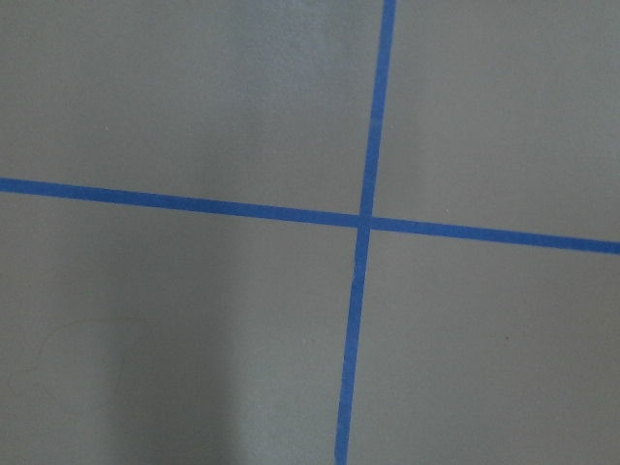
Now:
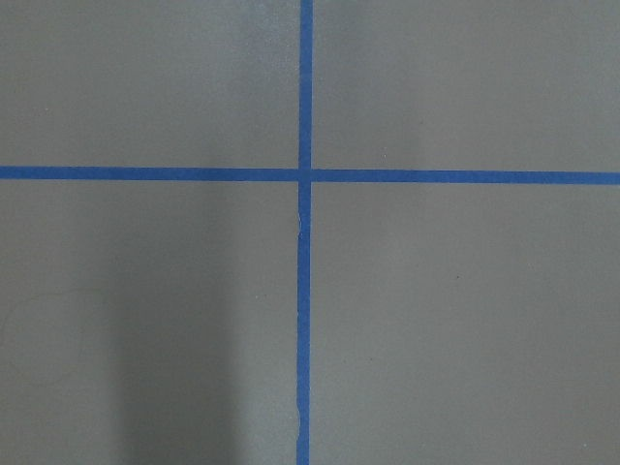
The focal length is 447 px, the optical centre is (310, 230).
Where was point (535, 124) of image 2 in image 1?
[597, 192]
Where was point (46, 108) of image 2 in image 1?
[106, 128]
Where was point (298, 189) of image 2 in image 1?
[357, 235]
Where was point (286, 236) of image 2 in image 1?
[340, 283]
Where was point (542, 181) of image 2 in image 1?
[598, 250]
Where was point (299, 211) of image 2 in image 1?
[356, 258]
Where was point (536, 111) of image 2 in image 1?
[599, 180]
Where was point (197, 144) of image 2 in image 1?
[259, 180]
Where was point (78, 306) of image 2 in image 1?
[122, 335]
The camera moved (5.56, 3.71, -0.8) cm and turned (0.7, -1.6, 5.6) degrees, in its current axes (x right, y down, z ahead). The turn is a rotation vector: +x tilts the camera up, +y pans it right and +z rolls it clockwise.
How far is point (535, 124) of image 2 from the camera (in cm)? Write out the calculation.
Match in image 1: (597, 192)
Lens distortion: small
With the camera's turn undone = (597, 192) rotated by (-0.7, 1.6, -5.6) degrees = (610, 168)
Disparity in x = 610 − 535 = 75 px
Pixels from centre = 610 − 310 = 300 px
Depth = (focal length × move right − pixels from centre × move ahead) / disparity = (447 × 5.56 − 300 × (-0.8)) / 75 = (2485.32 − (-240)) / 75 = 2725.32 / 75 = 36.3 cm
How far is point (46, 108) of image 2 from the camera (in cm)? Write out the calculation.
Match in image 1: (106, 128)
Lens distortion: small
With the camera's turn undone = (106, 128) rotated by (-0.7, 1.6, -5.6) degrees = (113, 154)
Disparity in x = 113 − 46 = 67 px
Pixels from centre = 113 − 310 = -197 px
Depth = (focal length × move right − pixels from centre × move ahead) / disparity = (447 × 5.56 − (-197) × (-0.8)) / 67 = (2485.32 − 157.6) / 67 = 2327.72 / 67 = 34.7 cm
